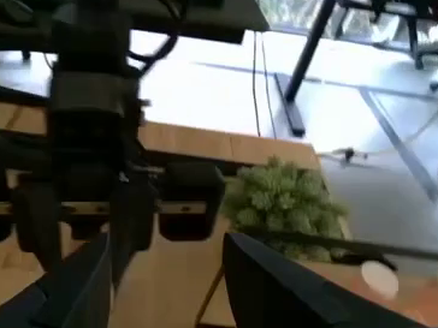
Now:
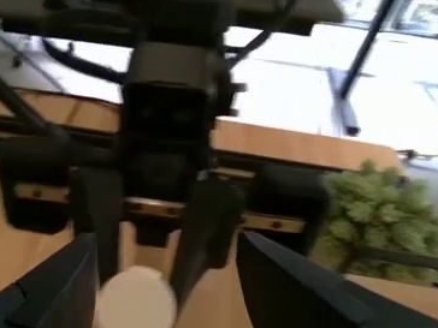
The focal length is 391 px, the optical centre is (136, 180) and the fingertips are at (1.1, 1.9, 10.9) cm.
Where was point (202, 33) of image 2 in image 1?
[109, 56]
